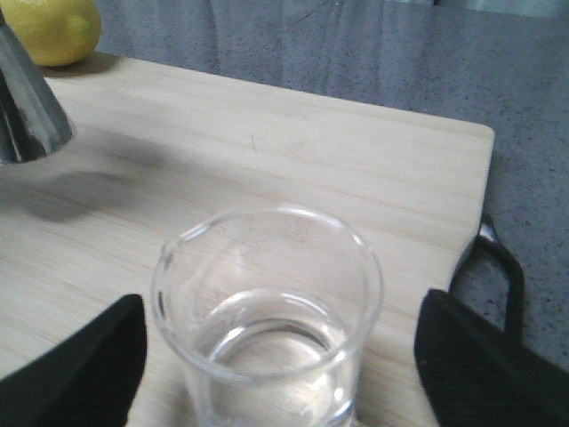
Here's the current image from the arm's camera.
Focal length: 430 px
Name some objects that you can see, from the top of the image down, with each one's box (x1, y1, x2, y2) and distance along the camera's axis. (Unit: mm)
yellow lemon: [0, 0, 101, 66]; 297 mm
shiny metal object: [0, 11, 73, 165]; 176 mm
wooden cutting board: [0, 53, 493, 427]; 243 mm
clear glass cup: [152, 205, 383, 427]; 155 mm

